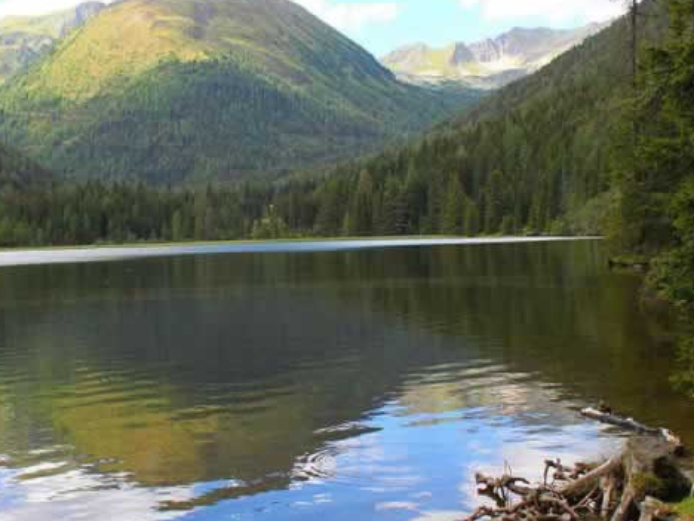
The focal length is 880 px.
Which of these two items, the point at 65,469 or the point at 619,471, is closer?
the point at 619,471

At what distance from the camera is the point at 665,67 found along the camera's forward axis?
26.6 meters

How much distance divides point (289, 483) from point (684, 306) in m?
13.2

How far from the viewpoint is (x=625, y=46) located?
217 feet

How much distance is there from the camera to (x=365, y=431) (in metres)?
30.4

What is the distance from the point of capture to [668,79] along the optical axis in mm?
26217

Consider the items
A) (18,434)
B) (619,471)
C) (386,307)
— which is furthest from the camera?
(386,307)

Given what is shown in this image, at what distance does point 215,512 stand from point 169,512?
1191mm

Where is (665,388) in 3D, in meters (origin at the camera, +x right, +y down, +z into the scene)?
(12.41, 5.00, 35.21)

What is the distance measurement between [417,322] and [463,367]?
16774 mm

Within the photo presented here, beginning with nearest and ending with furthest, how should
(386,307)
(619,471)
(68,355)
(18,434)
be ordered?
1. (619,471)
2. (18,434)
3. (68,355)
4. (386,307)

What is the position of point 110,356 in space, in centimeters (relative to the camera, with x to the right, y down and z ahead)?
(-1330, 542, 4844)

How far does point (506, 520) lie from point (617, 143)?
139ft

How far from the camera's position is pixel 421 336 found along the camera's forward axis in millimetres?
53221

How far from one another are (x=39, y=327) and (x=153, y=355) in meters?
17.9

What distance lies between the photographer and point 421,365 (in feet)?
143

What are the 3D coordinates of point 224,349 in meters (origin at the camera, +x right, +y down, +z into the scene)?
(-7.13, 5.18, 50.54)

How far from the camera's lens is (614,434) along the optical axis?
28.3 meters

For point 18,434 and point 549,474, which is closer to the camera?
point 549,474

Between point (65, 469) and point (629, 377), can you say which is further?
point (629, 377)

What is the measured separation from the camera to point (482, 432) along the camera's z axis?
96.8 ft

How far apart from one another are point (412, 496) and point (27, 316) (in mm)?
53841

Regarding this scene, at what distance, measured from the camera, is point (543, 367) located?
41.9 m
